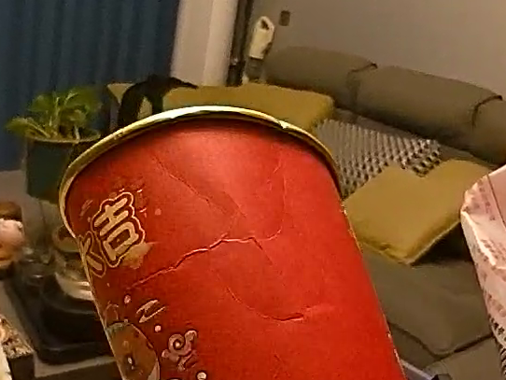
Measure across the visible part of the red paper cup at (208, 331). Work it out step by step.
True size ≈ 5.1 cm
Endpoints: (117, 362), (368, 277)
Size in the image = √((368 - 117)² + (362 - 277)²) = 265 px
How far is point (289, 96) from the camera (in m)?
2.73
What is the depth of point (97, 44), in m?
3.10
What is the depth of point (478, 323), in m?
1.38
